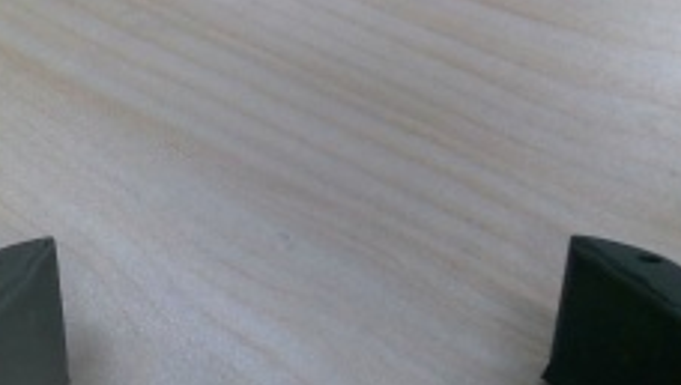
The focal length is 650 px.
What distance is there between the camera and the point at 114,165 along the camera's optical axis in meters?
0.117

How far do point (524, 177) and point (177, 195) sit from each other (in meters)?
0.064

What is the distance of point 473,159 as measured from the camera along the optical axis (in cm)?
12.7

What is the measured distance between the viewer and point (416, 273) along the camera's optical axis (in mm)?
113

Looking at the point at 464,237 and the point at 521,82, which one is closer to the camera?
the point at 464,237

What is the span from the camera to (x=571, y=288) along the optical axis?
0.287ft

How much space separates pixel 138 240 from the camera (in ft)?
0.361

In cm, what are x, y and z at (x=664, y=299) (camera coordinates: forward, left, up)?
(7.5, -3.5, -1.2)

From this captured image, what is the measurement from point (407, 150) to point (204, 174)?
39mm

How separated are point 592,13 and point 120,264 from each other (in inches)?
4.50

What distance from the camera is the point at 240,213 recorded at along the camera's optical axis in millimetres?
115

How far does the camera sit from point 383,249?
115 mm

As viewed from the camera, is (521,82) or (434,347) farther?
(521,82)

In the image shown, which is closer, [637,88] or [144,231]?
[144,231]

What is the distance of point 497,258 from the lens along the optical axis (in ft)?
0.381

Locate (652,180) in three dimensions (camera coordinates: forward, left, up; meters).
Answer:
(0.129, -0.057, 0.002)

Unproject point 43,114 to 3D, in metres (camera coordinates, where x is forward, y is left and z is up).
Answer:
(0.122, 0.058, 0.015)

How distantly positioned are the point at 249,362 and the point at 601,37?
0.103m

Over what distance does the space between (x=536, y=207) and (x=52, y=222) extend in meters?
0.087

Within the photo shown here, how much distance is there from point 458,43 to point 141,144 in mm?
70

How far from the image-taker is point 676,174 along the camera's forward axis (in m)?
0.130
